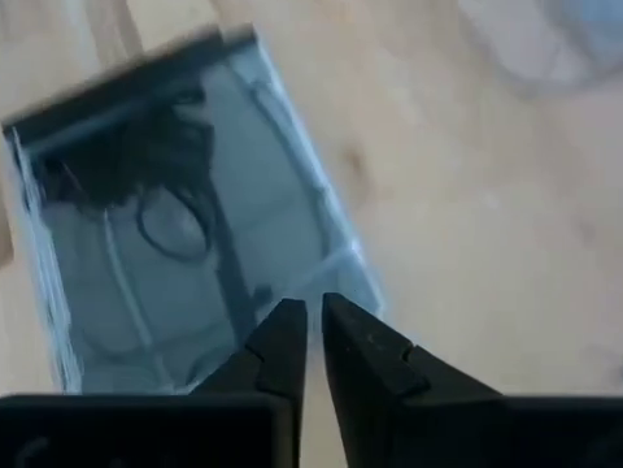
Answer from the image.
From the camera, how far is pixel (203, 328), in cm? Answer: About 17.1 cm
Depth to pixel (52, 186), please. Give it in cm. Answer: About 19.4 cm
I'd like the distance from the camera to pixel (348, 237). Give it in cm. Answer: About 18.2 cm
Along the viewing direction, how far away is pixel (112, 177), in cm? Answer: About 19.2 cm
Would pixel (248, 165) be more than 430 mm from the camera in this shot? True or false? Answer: False
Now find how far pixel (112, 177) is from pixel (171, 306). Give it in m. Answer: About 0.070 m
